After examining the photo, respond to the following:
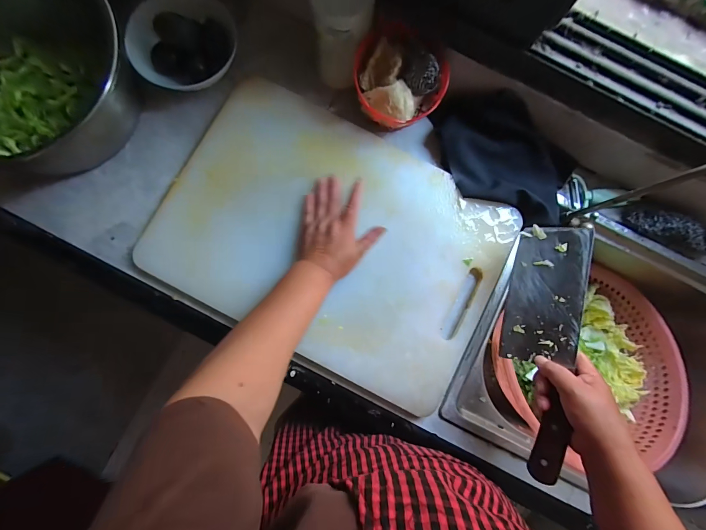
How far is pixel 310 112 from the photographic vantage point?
49.2 centimetres

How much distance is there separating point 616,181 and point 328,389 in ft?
1.865

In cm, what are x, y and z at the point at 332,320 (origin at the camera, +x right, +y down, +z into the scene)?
(-3.0, 8.3, 45.4)

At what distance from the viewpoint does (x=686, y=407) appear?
20.60 inches

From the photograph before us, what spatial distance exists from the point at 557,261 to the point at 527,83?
25.3 centimetres

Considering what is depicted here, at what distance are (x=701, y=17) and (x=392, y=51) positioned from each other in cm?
43.6

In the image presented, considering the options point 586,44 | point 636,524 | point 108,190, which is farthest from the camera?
point 108,190

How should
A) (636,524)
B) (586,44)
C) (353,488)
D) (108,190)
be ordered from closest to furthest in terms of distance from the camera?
1. (353,488)
2. (636,524)
3. (586,44)
4. (108,190)

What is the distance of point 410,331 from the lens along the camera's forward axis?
1.488 feet

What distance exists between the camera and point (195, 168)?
46.7cm

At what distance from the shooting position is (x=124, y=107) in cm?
43.8

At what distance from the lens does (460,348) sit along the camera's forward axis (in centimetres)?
46.3

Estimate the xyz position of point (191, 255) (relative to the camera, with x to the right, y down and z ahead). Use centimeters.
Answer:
(-24.3, -1.4, 46.1)

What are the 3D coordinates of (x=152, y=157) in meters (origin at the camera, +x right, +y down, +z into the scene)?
(-0.313, -0.167, 0.478)

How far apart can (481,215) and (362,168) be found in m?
0.200

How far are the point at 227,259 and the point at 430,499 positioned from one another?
39.0 centimetres

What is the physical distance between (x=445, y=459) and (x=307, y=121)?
50.4cm

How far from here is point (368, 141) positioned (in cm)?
47.9

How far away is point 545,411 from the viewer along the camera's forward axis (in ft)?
1.163

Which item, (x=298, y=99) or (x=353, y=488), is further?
(x=298, y=99)

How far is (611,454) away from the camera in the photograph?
30.2 centimetres

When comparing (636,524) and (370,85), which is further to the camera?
(370,85)
